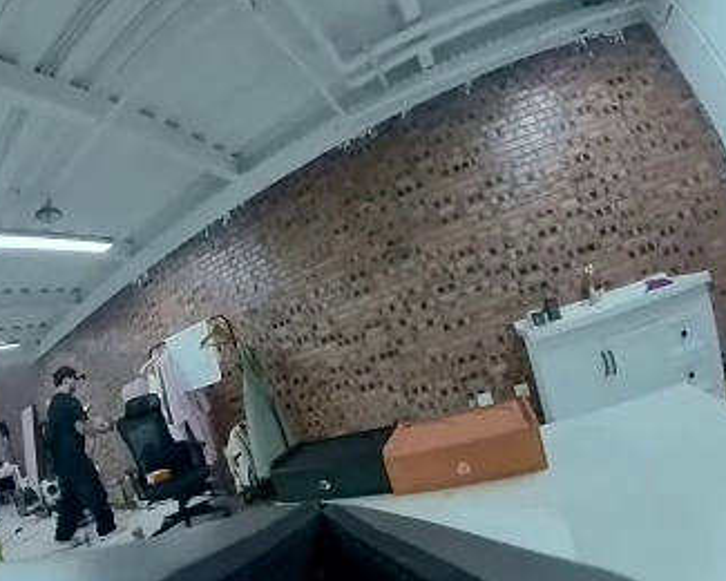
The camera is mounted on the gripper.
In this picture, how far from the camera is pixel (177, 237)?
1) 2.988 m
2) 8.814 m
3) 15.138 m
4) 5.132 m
1) 2.988 m

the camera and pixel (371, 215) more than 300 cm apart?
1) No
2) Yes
1) No

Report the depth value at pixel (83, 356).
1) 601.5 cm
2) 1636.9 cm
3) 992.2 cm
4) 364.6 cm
4) 364.6 cm

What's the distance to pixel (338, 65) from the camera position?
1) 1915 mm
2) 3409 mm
1) 1915 mm

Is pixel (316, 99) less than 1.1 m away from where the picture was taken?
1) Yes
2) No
2) No

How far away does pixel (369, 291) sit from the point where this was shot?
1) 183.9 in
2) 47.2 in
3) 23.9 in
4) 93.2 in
4) 93.2 in

